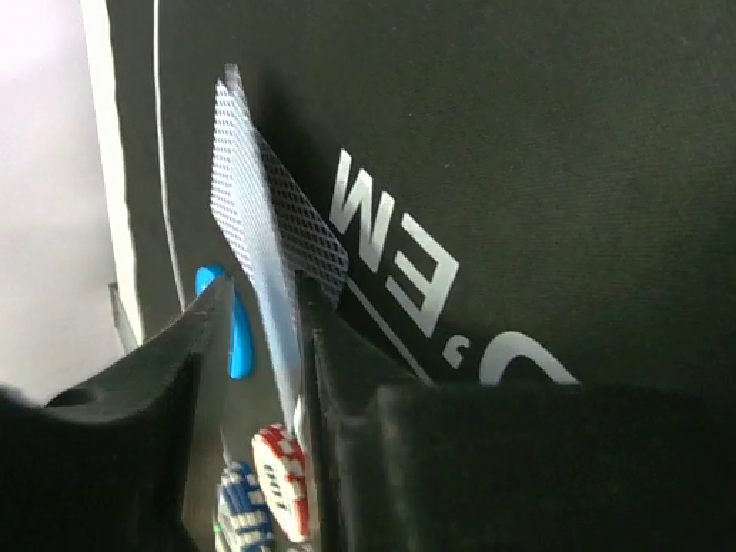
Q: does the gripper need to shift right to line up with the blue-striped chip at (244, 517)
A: no
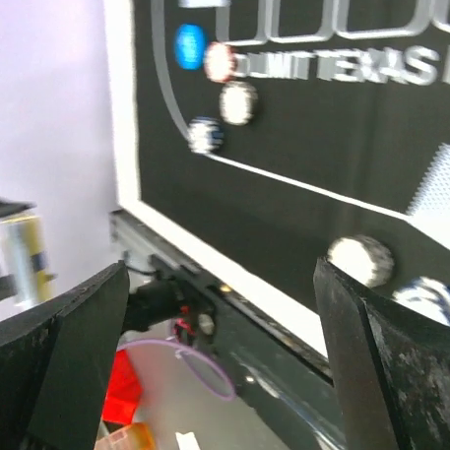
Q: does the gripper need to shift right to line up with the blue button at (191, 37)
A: no
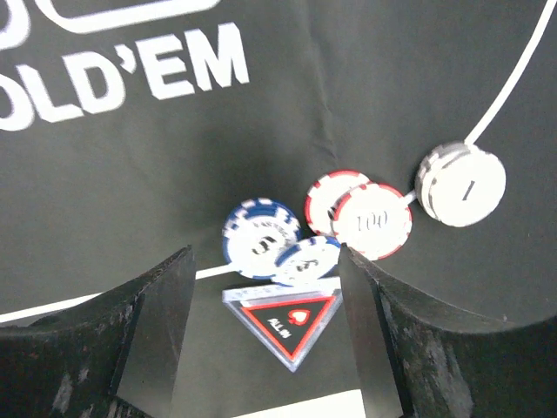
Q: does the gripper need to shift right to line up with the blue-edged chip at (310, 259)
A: yes
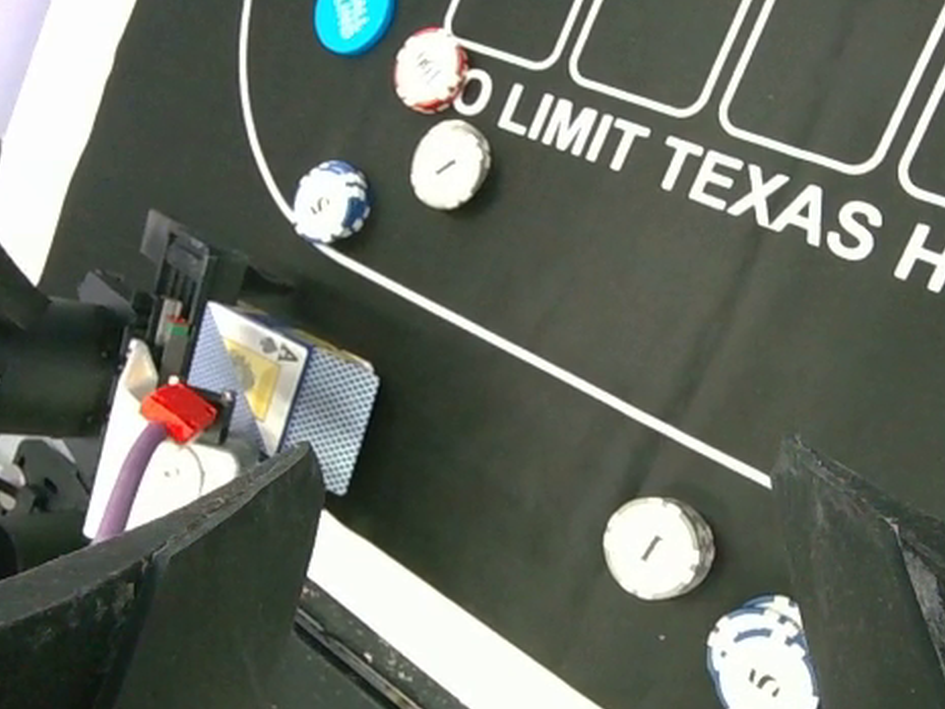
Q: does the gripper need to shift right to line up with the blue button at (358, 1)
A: no
